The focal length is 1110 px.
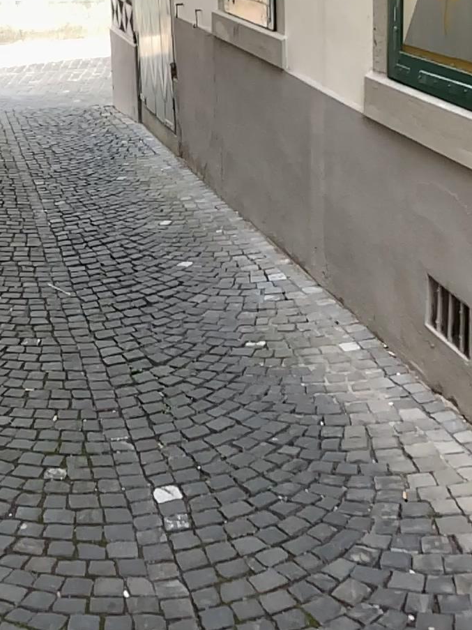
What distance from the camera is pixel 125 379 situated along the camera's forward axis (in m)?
4.04

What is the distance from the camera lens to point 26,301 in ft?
15.8

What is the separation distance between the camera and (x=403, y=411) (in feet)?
12.2

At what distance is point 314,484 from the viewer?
129 inches

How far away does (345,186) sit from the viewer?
4463 mm

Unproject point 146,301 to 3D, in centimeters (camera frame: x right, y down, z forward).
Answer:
(-39, -6, 482)

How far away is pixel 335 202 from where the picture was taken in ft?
15.1

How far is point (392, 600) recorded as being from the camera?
2.74 metres

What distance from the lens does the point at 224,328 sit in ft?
14.8

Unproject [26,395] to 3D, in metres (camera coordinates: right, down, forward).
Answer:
(-0.74, 0.29, 3.90)

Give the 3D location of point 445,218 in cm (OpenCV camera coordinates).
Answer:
(67, -31, 359)

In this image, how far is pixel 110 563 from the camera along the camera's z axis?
2926mm
